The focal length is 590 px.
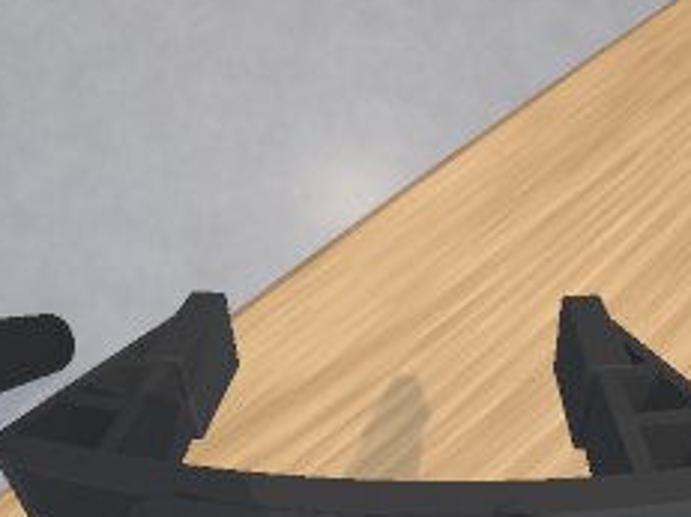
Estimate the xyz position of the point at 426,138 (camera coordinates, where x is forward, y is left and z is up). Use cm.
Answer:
(91.1, -12.7, 19.0)

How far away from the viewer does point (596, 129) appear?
0.589ft

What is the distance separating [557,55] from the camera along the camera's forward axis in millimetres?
946

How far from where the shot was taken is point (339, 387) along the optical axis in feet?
0.546

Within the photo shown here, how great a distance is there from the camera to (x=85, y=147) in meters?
0.852

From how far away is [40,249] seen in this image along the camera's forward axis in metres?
0.837

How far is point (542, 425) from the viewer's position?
172 millimetres

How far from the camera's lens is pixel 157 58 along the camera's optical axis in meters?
0.870

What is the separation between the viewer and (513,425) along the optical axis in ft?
0.562

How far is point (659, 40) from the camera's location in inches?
7.28
